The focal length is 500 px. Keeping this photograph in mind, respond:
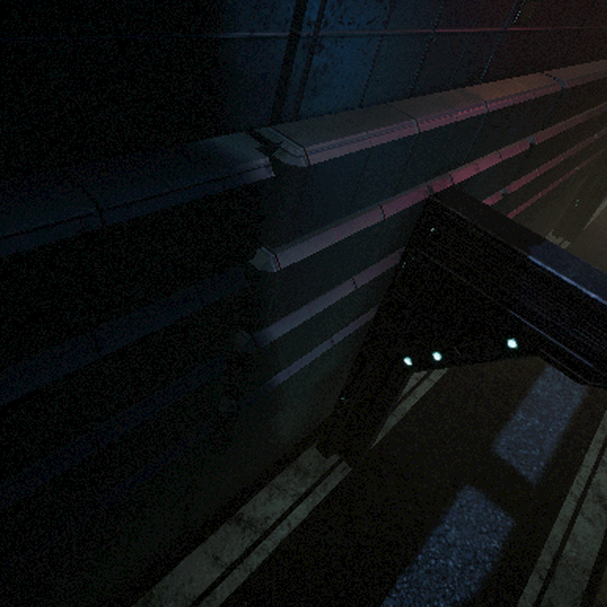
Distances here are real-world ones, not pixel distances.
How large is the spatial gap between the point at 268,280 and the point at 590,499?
8302 millimetres

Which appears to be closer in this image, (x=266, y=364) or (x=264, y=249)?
(x=264, y=249)

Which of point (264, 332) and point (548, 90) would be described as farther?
point (548, 90)

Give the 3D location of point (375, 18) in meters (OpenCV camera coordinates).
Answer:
(0.49, -1.95, 3.18)

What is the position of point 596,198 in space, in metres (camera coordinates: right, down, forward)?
(9.11, -3.31, 15.31)

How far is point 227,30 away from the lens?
2.39 m

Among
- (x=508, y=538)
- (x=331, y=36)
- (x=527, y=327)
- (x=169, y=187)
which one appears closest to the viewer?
(x=169, y=187)

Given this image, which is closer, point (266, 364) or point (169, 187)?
point (169, 187)

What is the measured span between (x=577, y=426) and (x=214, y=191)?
1022cm

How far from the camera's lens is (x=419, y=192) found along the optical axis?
5385 mm

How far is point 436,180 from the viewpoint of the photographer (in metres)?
5.68

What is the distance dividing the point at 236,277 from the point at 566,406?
9589 mm

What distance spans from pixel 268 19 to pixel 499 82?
15.1 ft

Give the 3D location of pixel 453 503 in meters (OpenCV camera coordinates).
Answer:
(2.41, 3.13, 8.62)

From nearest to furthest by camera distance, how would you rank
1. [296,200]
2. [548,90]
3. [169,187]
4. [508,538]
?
[169,187] → [296,200] → [548,90] → [508,538]

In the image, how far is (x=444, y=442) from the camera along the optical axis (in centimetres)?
943

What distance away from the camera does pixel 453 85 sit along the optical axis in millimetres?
4731

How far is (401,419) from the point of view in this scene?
957 cm

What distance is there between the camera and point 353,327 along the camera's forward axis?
6435 millimetres

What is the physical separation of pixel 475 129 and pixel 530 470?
6702mm

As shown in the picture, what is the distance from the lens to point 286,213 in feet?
11.6

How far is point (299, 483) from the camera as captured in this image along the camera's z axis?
821 cm

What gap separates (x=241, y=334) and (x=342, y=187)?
5.27ft
